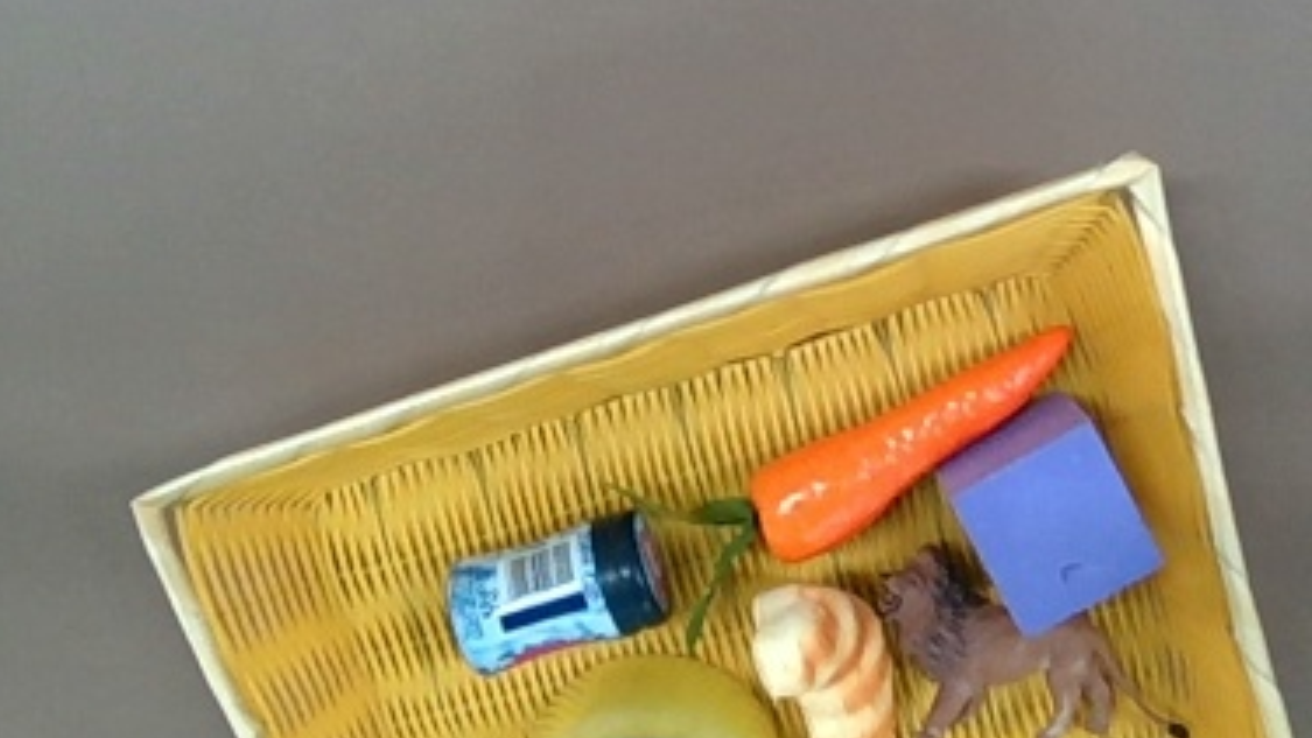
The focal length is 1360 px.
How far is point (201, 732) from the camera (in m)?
0.58
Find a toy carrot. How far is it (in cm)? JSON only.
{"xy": [823, 491], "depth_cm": 51.8}
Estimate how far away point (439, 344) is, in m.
0.55
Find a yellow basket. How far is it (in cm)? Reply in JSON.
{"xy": [306, 554], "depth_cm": 55.5}
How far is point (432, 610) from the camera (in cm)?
56.7
